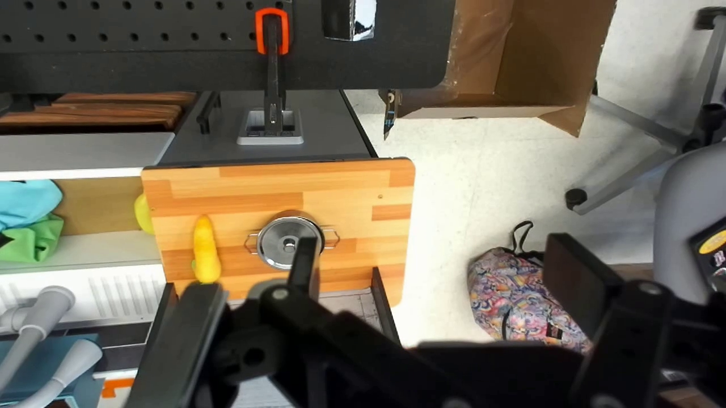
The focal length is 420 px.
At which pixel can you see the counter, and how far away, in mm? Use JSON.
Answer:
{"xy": [346, 186], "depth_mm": 630}

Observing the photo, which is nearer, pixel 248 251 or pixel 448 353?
pixel 448 353

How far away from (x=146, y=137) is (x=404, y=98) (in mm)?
483

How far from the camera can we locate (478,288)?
1362 mm

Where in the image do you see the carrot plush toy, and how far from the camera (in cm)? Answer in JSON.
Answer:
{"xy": [205, 246], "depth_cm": 61.0}

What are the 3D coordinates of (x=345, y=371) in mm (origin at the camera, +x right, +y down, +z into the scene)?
(-4, 34, 85)

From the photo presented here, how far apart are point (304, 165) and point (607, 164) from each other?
3.771 feet

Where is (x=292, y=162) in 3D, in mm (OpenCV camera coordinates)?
(-101, -61, 605)

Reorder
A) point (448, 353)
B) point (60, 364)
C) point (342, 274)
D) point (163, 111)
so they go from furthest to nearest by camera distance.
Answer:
point (163, 111)
point (342, 274)
point (60, 364)
point (448, 353)

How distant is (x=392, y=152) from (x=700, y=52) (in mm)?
933

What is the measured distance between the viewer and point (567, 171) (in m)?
1.336

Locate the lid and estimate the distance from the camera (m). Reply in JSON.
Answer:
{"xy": [278, 241], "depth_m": 0.627}

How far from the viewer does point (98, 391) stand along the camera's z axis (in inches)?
25.66

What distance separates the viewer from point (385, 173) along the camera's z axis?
628 mm

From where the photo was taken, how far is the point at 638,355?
7.9 centimetres

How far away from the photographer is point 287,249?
2.069ft

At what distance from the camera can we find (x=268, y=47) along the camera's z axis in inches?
14.24

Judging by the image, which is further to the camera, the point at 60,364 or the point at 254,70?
the point at 60,364

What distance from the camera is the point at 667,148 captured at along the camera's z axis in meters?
1.266

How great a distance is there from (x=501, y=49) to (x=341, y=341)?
1.113 m
